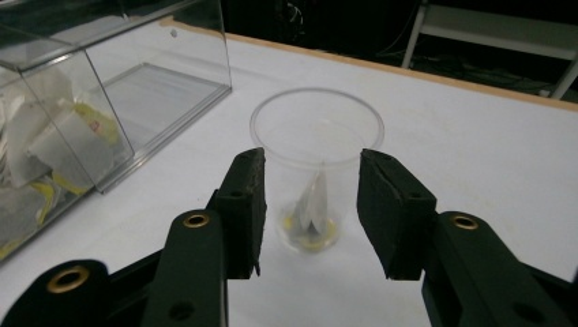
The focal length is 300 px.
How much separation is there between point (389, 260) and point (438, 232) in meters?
0.016

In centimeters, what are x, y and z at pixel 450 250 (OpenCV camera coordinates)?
(3.4, 1.8, 6.2)

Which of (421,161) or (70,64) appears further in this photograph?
(421,161)

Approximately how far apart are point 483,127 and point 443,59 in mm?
1896

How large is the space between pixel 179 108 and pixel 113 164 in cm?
8.2

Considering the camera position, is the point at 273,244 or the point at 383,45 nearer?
the point at 273,244

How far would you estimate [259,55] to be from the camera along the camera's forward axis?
0.433 metres

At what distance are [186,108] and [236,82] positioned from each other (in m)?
0.097

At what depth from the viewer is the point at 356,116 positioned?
168 mm

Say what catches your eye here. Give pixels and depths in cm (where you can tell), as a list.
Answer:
- cup (318, 132)
- tea bag (312, 205): 16.9 cm

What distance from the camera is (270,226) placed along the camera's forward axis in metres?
0.219

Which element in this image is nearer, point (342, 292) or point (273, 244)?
point (342, 292)

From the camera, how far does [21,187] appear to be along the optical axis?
0.193 meters

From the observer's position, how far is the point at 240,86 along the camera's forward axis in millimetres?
368

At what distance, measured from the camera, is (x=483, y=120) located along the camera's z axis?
0.318 m

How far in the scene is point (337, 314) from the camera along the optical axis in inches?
6.91

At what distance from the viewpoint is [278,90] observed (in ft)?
1.187

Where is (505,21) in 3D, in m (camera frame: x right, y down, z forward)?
(1.077, -0.708, 1.461)
